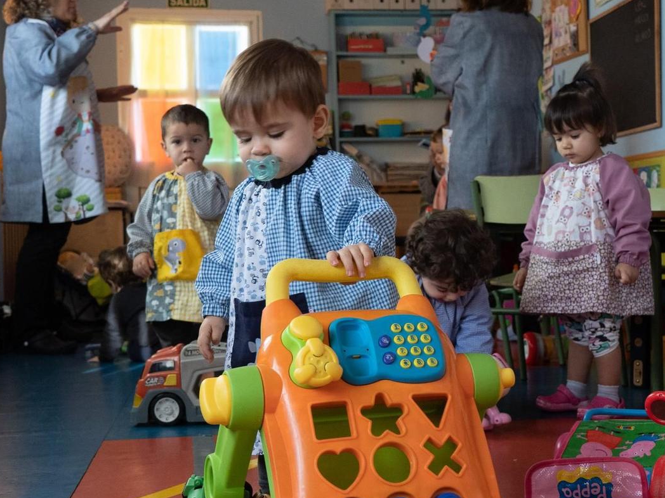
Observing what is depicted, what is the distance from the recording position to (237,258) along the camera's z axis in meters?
1.97

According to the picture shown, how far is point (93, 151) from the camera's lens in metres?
4.77

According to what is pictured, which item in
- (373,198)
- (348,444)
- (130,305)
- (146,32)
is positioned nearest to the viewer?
(348,444)

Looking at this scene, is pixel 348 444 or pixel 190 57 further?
pixel 190 57

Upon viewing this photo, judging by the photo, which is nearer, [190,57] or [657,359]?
[657,359]

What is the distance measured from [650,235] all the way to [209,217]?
149 cm

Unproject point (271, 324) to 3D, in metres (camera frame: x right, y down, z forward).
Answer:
(-0.08, 0.11, 1.44)

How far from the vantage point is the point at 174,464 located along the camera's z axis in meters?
2.47

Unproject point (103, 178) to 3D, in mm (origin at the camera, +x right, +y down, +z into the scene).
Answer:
(-1035, -318, 4795)

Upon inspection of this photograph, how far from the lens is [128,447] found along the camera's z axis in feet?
8.73

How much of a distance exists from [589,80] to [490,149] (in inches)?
40.3

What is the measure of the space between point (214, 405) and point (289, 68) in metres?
0.66

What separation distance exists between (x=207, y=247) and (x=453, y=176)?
3.50ft

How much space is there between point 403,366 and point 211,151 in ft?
24.5

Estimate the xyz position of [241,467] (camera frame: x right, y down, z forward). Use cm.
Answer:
(-13, 31, 146)

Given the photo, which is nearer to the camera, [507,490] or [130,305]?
[507,490]

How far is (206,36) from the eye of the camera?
8615mm

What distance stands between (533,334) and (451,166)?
0.76 metres

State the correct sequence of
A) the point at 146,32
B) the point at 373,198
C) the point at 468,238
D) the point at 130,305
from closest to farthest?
the point at 373,198 < the point at 468,238 < the point at 130,305 < the point at 146,32

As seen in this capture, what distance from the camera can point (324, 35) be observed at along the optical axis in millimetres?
8508

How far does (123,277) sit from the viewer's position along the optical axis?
189 inches

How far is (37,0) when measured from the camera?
4571 mm

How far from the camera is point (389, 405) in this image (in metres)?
1.36
